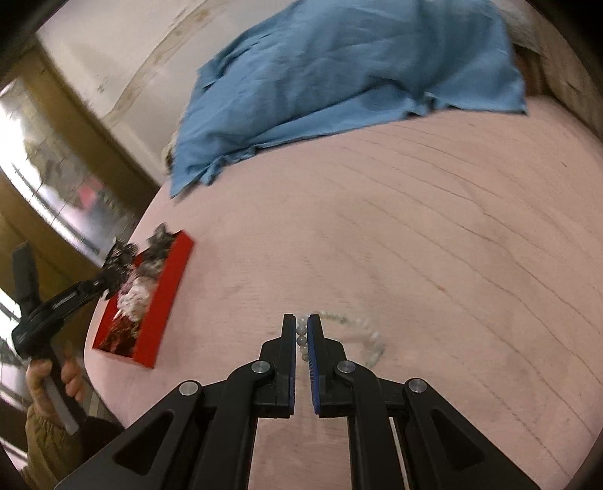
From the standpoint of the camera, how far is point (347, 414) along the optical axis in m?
0.066

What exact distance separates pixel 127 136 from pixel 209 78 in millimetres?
700

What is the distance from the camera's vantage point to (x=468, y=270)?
0.499ft

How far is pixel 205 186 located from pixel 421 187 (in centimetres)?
50.8

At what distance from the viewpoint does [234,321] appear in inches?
9.36

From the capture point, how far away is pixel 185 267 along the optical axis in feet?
1.160

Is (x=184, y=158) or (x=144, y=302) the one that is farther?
(x=184, y=158)

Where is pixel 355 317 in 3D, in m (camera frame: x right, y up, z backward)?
(0.048, -0.047, -0.181)

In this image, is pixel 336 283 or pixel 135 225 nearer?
pixel 336 283

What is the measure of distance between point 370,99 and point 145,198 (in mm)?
1221

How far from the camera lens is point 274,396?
6.9cm

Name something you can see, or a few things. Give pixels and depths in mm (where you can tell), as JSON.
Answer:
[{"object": "tray", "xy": [166, 302], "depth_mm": 300}, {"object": "translucent white bead bracelet", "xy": [358, 332]}, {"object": "bedspread", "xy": [433, 245], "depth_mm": 182}]

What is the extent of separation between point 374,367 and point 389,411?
9.3 cm

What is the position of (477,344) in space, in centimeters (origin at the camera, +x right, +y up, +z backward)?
(12.6, -5.9, -11.8)

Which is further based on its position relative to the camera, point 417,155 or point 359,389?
point 417,155

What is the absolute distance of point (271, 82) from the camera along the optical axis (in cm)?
38.7

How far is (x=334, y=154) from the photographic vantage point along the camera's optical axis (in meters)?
0.347

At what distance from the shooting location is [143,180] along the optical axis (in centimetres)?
103.6
